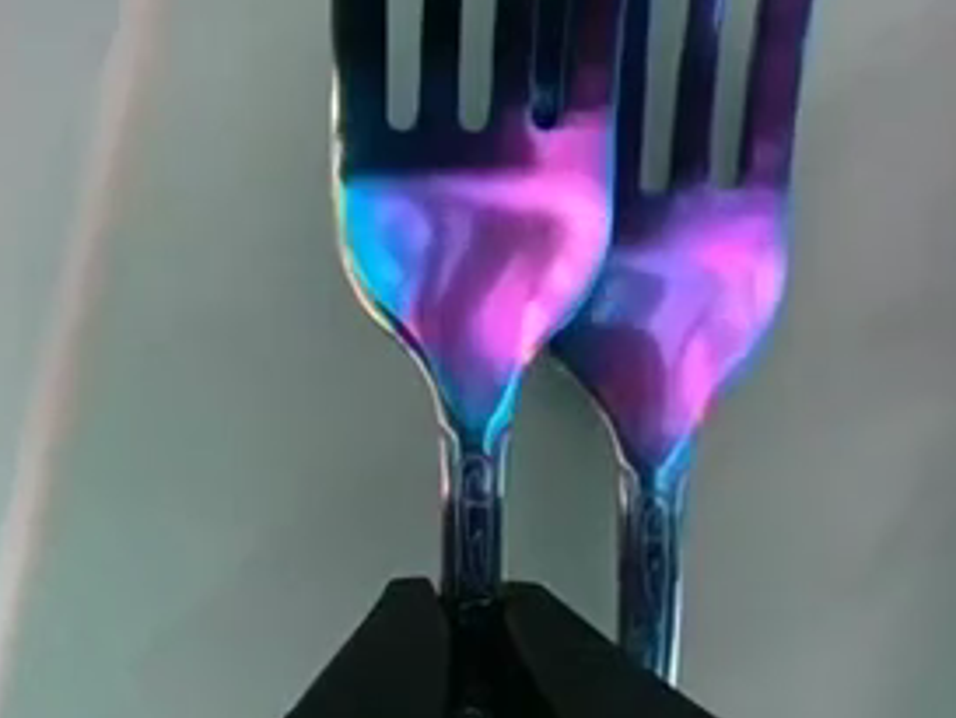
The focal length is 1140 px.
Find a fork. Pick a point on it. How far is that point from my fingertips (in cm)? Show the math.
Where the fingertips would meet: pixel (469, 636), depth ~ 11.0 cm
Fork: pixel (670, 327), depth ~ 9.8 cm
Ahead = object depth - fingertip depth = 9.8 - 11.0 = -1.2 cm
Right of the fingertips ~ 1.6 cm
Down from the fingertips ~ -2.9 cm
Straight-line distance = sqrt(ahead**2 + right**2 + down**2) = sqrt((-1.2)**2 + 1.6**2 + (-2.9)**2) = 3.5 cm
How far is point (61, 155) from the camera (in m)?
0.110
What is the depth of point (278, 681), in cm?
11.7
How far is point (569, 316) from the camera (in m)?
0.096
